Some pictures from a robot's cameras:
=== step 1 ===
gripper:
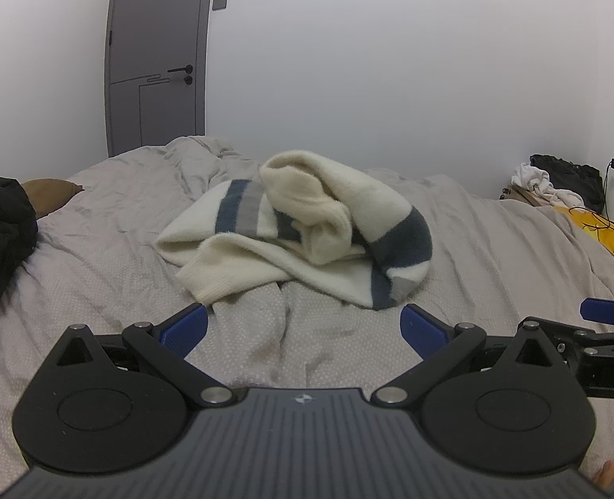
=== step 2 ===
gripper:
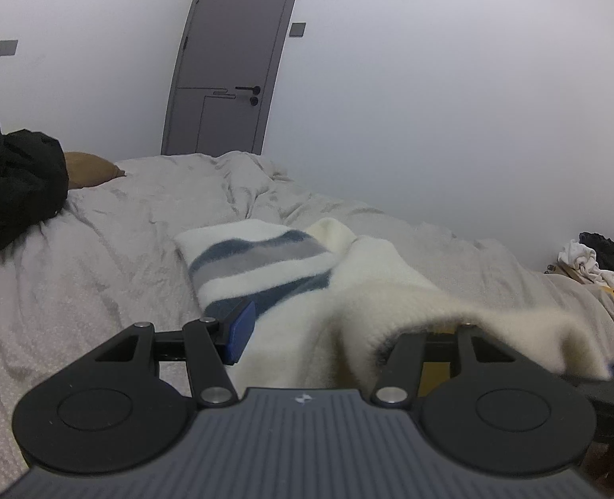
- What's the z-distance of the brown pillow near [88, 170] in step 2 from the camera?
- 60.6 cm.
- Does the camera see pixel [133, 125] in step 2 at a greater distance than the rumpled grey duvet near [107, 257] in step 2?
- Yes.
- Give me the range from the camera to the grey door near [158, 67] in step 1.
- 152.0 cm.
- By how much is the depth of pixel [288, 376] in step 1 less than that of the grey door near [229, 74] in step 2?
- 138.0 cm.
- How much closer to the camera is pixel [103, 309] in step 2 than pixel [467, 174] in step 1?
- 103.0 cm.
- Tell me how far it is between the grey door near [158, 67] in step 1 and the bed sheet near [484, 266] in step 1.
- 204.8 cm.
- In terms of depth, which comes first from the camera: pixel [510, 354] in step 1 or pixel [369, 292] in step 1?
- Pixel [510, 354] in step 1.
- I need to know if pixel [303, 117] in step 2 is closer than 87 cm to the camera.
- No.
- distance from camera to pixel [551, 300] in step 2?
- 49.5 cm.
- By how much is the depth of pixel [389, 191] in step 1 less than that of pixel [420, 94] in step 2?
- 74.4 cm.
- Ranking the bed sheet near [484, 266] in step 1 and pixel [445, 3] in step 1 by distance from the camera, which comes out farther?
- Pixel [445, 3] in step 1.
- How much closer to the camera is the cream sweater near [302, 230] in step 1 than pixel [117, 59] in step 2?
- 95.1 cm.
